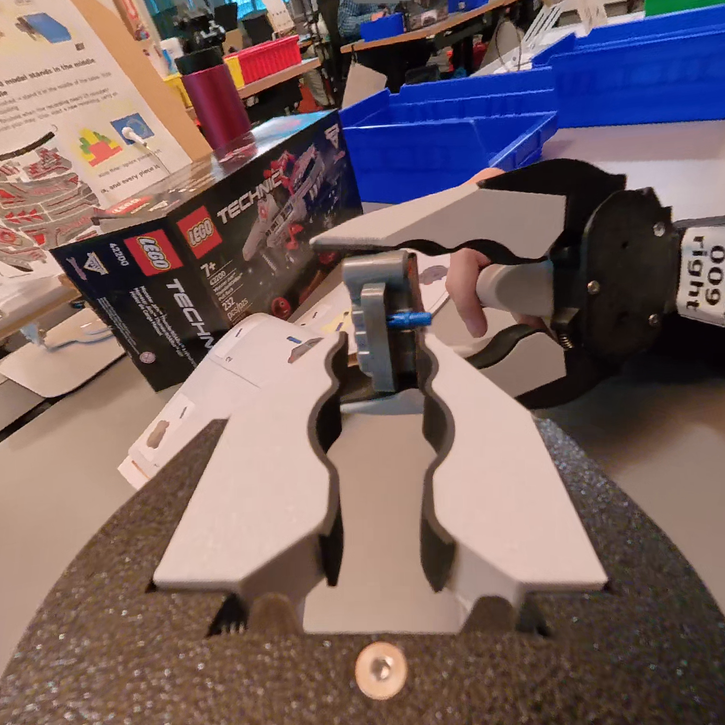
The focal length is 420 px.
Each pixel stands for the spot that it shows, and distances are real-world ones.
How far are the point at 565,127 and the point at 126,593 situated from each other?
852 millimetres

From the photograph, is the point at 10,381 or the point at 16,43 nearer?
the point at 16,43

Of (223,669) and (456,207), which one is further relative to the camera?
(456,207)

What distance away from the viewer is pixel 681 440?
0.758 feet

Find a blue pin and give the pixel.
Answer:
(406, 318)

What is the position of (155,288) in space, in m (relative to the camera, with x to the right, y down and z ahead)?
(-0.161, -0.057, 0.345)

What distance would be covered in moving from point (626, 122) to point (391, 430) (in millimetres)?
667

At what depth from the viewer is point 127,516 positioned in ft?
0.24

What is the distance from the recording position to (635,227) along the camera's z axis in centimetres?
17.8

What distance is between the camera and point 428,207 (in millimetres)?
154

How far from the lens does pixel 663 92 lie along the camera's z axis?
0.59 m

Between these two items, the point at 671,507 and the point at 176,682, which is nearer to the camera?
the point at 176,682

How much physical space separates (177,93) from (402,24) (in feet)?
6.43

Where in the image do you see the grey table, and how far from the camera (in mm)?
(697,504), 202 mm

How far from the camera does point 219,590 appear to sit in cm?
6.2

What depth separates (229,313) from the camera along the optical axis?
37.4cm

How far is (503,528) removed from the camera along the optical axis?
6.9cm

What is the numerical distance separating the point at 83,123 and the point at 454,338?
0.40 metres

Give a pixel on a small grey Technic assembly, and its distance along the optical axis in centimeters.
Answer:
[374,314], 14.7 centimeters

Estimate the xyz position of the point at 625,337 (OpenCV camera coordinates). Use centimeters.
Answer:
(12.2, -1.1, 18.8)

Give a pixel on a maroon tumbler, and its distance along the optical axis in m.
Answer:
(216, 102), 0.545 m

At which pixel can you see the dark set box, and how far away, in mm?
[207, 270], 350 mm
